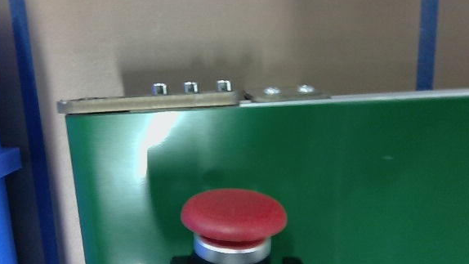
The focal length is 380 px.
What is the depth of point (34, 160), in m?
0.243
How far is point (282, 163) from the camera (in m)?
0.168
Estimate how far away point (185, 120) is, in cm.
16.4
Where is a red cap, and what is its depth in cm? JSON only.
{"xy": [234, 218], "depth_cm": 13.4}
